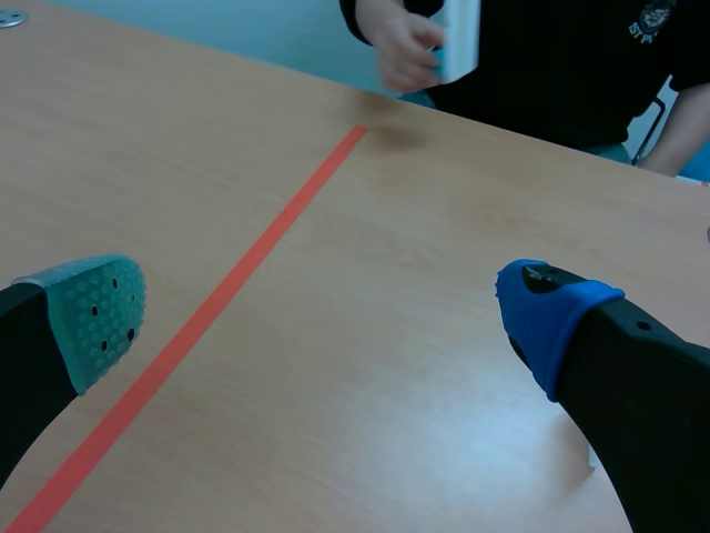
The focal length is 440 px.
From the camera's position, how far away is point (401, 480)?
0.306 metres

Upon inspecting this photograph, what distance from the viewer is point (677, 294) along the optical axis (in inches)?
17.04

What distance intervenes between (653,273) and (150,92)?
67.5 cm

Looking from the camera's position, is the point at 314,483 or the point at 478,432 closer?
the point at 314,483

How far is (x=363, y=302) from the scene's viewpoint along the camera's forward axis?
1.317 feet

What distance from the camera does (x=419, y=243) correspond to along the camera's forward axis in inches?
17.87

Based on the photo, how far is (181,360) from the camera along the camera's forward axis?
35.3 cm

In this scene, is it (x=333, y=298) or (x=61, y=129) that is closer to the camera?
(x=333, y=298)

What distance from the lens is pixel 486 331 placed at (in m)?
0.390

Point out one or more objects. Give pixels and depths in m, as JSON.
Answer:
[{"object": "card", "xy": [457, 33], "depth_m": 0.446}]

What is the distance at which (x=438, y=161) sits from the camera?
1.793ft

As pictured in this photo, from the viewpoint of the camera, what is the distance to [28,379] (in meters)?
0.081

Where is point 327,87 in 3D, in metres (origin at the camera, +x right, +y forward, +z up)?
(-0.051, 0.646, 0.264)

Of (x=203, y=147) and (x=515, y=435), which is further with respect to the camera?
(x=203, y=147)

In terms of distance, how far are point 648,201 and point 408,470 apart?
1.456 ft

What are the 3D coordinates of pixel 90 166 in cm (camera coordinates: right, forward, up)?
(-31.7, 50.1, 11.5)

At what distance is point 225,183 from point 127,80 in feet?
0.952

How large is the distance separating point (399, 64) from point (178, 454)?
0.432 metres
